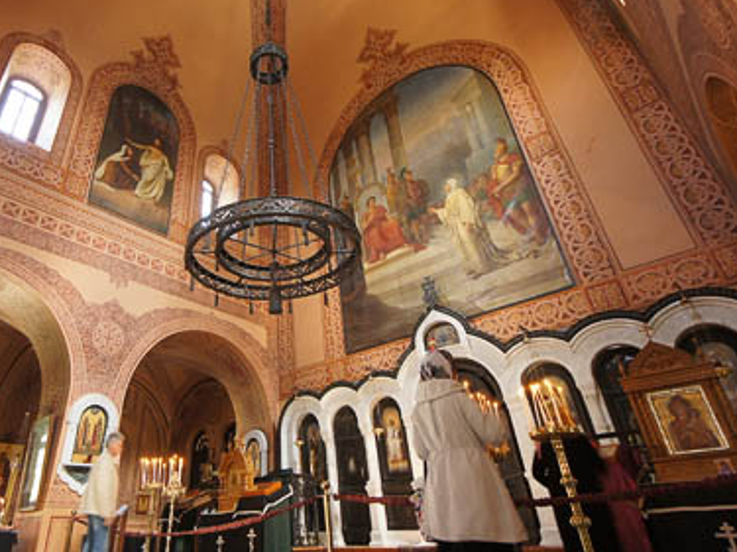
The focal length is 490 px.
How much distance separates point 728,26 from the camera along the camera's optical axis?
12.3 ft

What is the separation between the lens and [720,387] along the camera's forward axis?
5.62 m

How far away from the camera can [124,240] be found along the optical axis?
8214 millimetres

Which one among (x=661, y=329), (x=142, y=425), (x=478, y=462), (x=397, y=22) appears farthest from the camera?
(x=142, y=425)

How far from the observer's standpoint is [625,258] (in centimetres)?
748

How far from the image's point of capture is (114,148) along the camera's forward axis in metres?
8.75

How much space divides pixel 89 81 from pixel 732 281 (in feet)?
34.4

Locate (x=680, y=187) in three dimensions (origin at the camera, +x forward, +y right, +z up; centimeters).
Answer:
(728, 392, 120)

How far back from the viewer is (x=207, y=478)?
12.4m

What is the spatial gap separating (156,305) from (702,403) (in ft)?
24.8

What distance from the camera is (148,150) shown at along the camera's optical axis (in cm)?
939

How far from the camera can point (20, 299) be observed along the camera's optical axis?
21.7 ft

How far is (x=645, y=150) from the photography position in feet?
24.8

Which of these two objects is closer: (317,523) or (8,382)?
(317,523)

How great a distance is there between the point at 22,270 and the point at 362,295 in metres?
5.95

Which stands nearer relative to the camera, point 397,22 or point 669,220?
point 669,220

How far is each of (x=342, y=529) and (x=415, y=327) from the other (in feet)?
11.7

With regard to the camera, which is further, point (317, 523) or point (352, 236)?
point (317, 523)

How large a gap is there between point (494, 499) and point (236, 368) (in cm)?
831

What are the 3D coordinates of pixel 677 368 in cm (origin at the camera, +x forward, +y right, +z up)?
(588, 305, -91)

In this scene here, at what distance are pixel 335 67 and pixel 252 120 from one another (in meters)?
2.27

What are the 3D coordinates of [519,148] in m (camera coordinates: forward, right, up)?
(8.76, 2.39, 2.18)

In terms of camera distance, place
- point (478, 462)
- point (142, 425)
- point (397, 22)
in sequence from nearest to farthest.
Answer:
1. point (478, 462)
2. point (397, 22)
3. point (142, 425)
